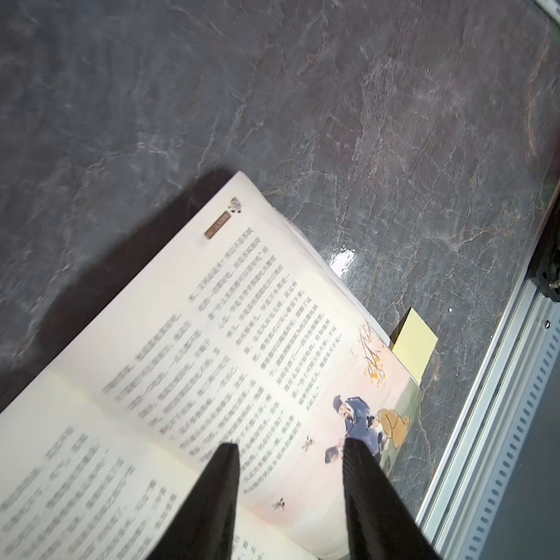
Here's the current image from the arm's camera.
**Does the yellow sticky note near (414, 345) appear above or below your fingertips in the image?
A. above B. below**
A.

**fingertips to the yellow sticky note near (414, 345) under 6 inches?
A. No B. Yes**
A.

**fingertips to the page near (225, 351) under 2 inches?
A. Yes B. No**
B.

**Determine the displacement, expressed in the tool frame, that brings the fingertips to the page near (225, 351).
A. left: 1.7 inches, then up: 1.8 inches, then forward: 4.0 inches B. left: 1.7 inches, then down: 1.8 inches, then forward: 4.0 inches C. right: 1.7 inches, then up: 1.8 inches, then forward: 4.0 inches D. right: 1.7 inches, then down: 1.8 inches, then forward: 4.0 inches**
B.

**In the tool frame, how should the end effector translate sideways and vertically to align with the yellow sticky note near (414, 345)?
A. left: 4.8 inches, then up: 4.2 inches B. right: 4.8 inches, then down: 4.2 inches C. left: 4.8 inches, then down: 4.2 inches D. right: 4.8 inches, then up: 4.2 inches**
B.

